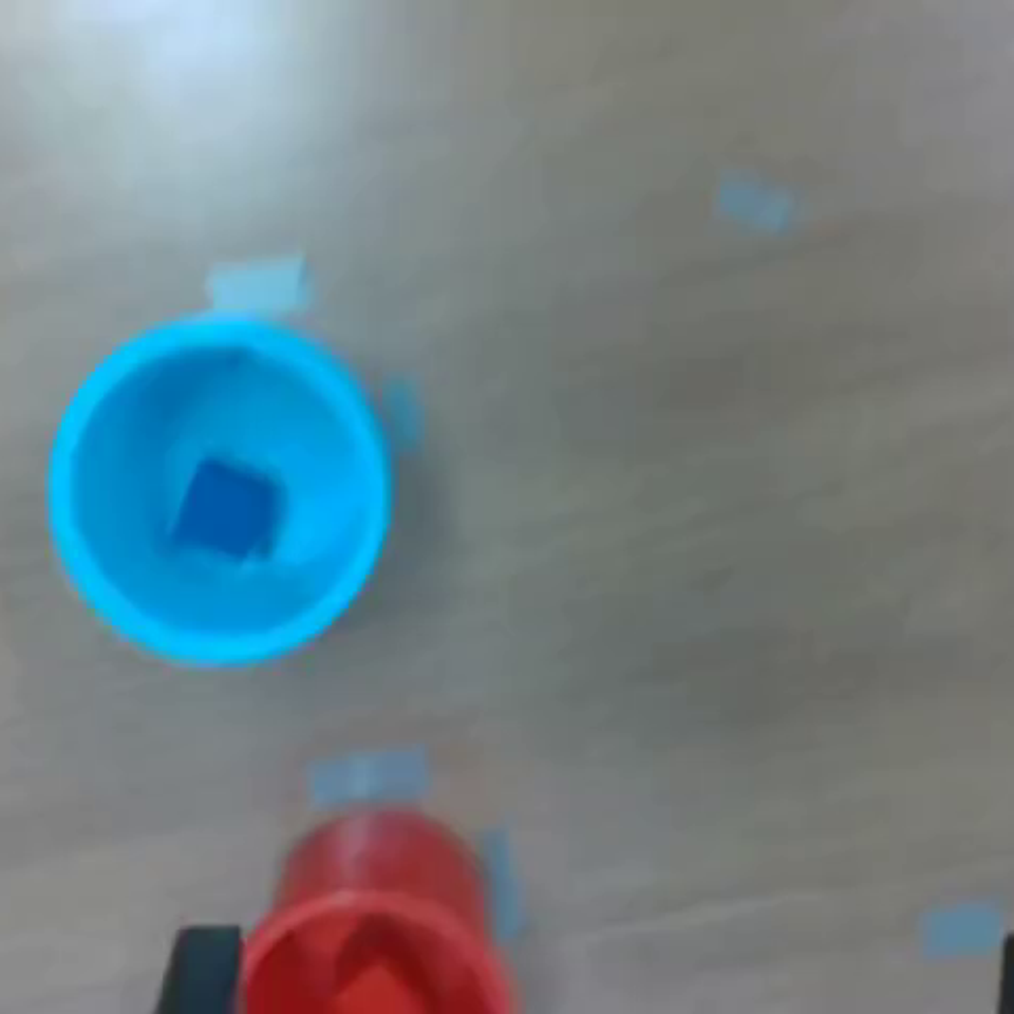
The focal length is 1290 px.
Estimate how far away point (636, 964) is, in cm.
48.1
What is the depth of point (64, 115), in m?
0.419
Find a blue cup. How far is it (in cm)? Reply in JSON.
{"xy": [218, 474], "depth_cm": 42.3}
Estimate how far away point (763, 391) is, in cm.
42.5
